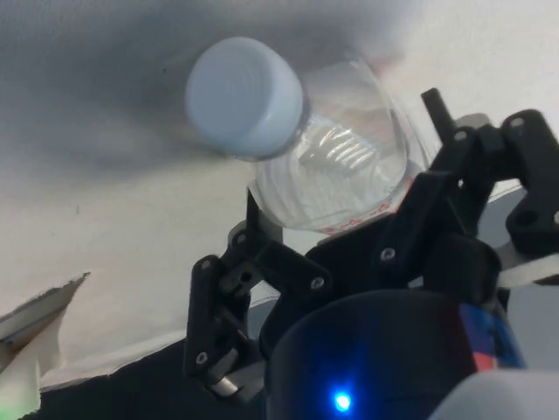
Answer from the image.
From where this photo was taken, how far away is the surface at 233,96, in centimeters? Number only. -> 14.6
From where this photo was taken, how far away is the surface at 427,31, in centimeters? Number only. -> 22.1
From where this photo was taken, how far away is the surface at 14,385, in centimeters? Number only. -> 45.2
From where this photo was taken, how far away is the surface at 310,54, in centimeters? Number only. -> 20.4
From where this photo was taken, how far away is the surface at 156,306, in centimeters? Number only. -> 54.2
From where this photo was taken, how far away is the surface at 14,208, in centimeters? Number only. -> 23.8
